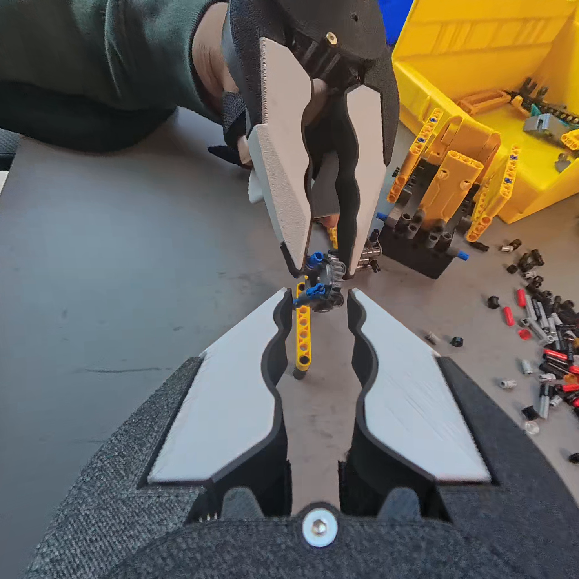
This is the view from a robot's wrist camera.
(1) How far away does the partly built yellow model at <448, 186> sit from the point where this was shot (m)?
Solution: about 0.205 meters
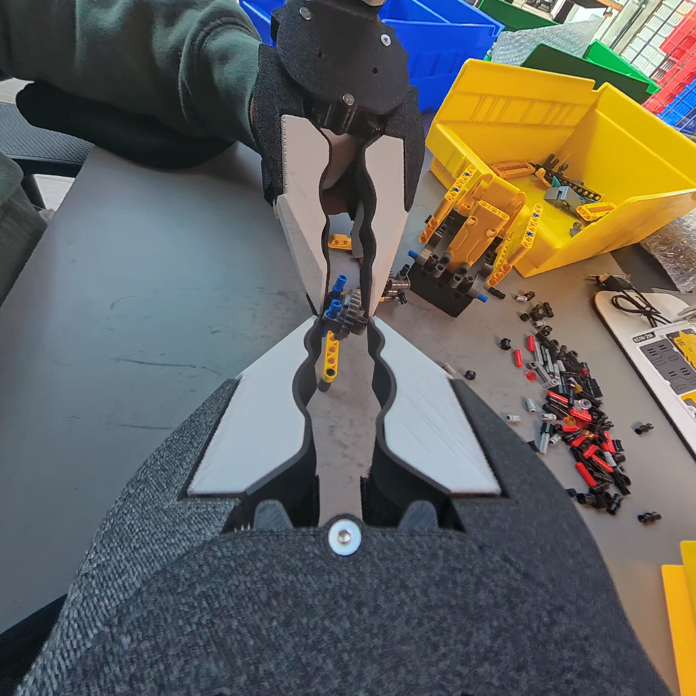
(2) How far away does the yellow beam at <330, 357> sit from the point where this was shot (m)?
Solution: about 0.185 meters
